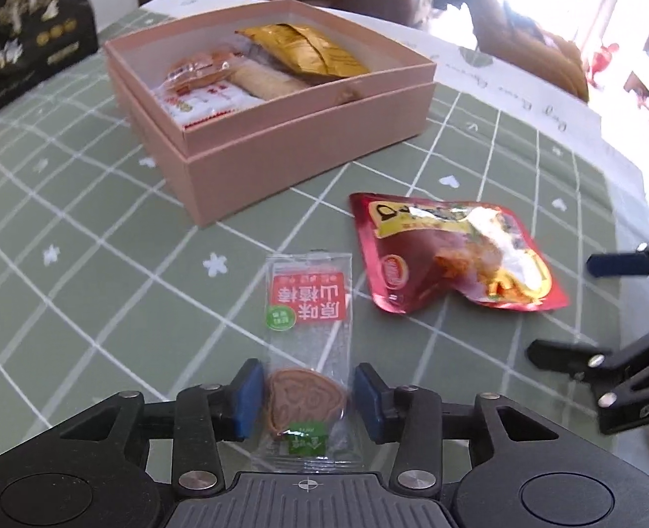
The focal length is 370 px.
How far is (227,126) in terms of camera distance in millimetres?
173

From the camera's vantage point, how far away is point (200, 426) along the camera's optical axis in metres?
0.076

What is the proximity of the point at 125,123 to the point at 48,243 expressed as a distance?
0.130m

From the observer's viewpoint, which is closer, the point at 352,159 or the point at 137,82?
the point at 137,82

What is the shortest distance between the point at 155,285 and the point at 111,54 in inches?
7.91

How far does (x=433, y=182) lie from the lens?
260 millimetres

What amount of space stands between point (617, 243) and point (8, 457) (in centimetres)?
39.8

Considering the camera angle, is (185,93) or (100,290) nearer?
(100,290)

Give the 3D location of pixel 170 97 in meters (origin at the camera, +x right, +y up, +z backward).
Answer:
(-0.117, 0.131, -0.249)

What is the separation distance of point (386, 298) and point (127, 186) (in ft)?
0.606

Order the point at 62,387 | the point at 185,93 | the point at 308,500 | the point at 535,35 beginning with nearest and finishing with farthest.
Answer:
the point at 308,500
the point at 62,387
the point at 185,93
the point at 535,35

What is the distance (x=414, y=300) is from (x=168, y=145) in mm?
153

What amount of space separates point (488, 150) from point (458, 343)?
0.643 feet

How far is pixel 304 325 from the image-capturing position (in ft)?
0.527

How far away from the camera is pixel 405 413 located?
96mm

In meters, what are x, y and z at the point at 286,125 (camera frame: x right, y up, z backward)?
(-0.020, 0.077, -0.195)

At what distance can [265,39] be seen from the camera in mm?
267

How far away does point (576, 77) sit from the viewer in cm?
130.4

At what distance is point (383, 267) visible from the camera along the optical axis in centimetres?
19.6

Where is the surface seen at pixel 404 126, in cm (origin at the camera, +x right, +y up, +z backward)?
(6.3, 10.6, -26.9)

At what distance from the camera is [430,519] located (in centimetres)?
4.8

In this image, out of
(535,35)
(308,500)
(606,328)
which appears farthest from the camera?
(535,35)

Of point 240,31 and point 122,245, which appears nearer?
point 122,245
